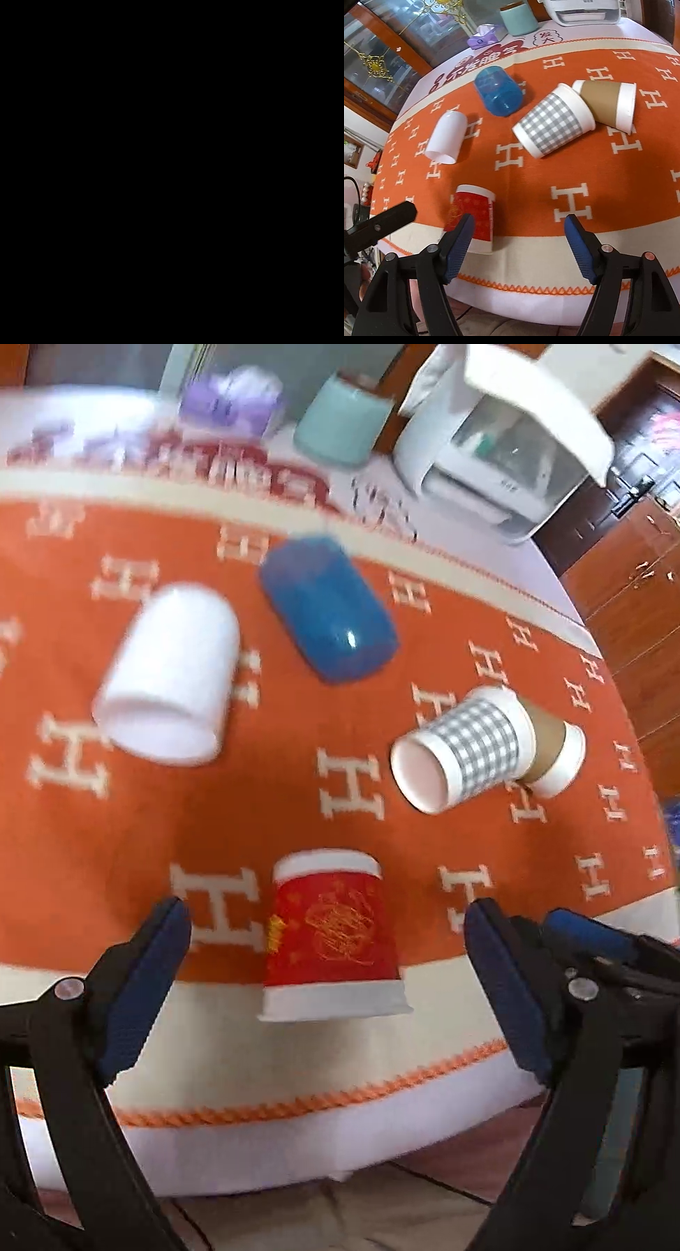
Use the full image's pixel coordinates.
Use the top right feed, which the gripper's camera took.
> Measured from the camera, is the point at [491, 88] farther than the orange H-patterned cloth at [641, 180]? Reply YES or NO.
YES.
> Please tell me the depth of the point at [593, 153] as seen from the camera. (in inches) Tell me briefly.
The range from the camera to the point at [593, 153] is 7.7 inches.
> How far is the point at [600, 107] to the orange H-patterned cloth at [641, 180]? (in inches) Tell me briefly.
The point at [600, 107] and the orange H-patterned cloth at [641, 180] are 4.2 inches apart.
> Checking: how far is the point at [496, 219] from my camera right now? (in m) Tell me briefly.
The camera is separated from the point at [496, 219] by 0.218 metres.
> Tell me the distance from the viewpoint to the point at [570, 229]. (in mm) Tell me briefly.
The point at [570, 229] appears at a camera distance of 104 millimetres.
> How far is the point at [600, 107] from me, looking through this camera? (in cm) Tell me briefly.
The point at [600, 107] lies at roughly 16.3 centimetres from the camera.
